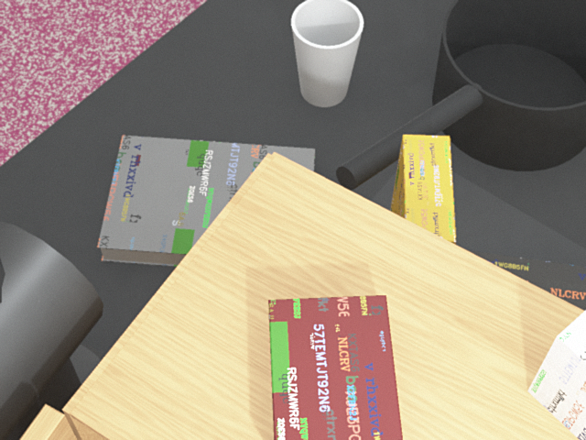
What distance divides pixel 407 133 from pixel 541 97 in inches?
9.04

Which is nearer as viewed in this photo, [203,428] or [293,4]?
[203,428]

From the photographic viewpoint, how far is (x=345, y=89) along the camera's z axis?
0.963m

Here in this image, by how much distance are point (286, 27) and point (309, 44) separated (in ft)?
0.495

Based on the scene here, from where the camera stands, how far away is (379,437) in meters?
0.537

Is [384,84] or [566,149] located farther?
[384,84]

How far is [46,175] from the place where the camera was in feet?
3.029

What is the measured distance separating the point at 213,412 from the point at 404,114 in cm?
47.8

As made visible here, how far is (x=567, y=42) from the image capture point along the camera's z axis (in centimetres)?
98.2

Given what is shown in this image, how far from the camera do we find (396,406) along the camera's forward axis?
547 millimetres

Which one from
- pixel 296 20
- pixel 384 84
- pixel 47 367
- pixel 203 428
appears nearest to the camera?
pixel 203 428

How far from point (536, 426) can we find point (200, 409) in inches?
7.81

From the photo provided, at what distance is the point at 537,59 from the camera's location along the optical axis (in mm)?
1003

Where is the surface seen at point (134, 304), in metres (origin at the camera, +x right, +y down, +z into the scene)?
(-0.139, 0.074, 0.849)

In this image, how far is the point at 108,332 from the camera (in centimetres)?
83.4

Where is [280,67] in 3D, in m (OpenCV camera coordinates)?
(-0.013, -0.157, 1.000)

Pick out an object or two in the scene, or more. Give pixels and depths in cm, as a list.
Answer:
- cup (326, 61): 90.4 cm

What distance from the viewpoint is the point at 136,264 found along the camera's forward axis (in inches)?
34.29
